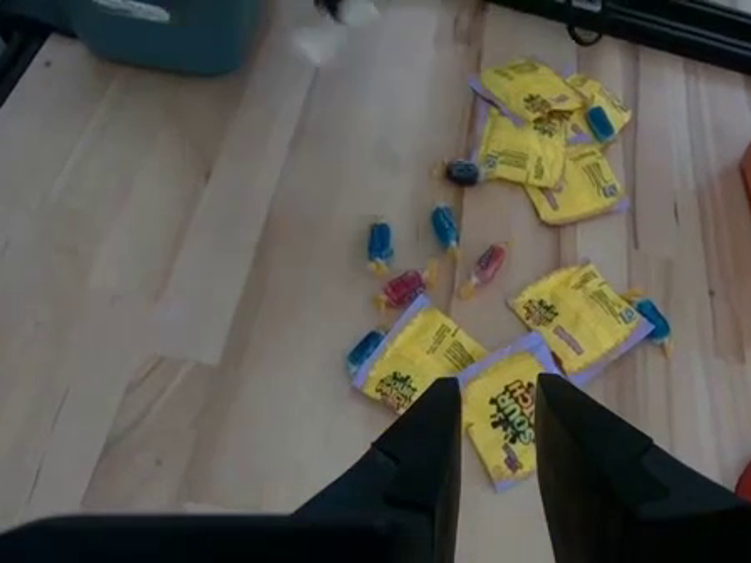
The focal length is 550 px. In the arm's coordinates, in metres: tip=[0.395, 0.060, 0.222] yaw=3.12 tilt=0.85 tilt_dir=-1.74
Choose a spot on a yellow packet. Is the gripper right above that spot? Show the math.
Yellow packet: at (503, 402)
Going straight down, the gripper lands at: (380, 519)
Error right in the picture ≈ 0.073 m
Error up in the picture ≈ 0.069 m
Picture right, in the arm's axes = (cos(yaw), sin(yaw)) = (cos(3.12), sin(3.12)) = (-1.000, 0.022)
Picture up, in the arm's axes = (-sin(yaw), cos(yaw)) = (-0.022, -1.000)
Move = error right × picture right + error up × picture up = 0.073 × (-1.000, 0.022) + 0.069 × (-0.022, -1.000) = (-0.075, -0.067) m
Target = tip + move = (0.395, 0.060) + (-0.075, -0.067) = (0.320, -0.007) m
Distance to move = √((-0.075)² + (-0.067)²) = 0.101 m
Lined up (within 0.02 m)? 0.101 ≥ 0.02, so no
